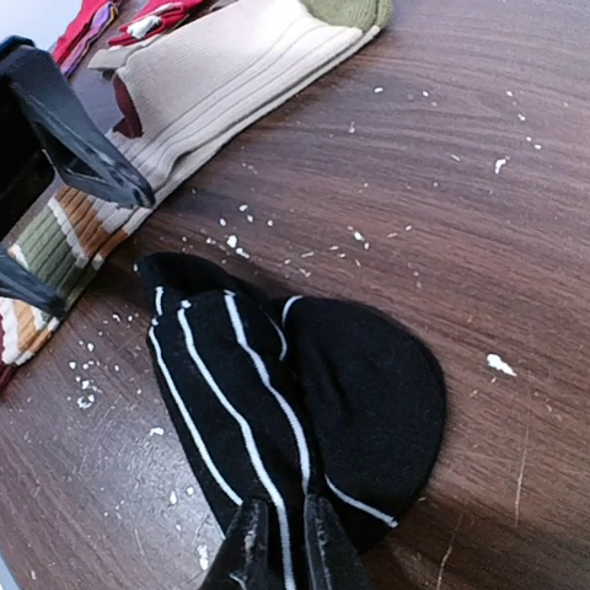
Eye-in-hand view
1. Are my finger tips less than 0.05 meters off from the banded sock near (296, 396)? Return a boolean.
true
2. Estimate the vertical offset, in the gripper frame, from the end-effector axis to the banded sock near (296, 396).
up: 0.025 meters
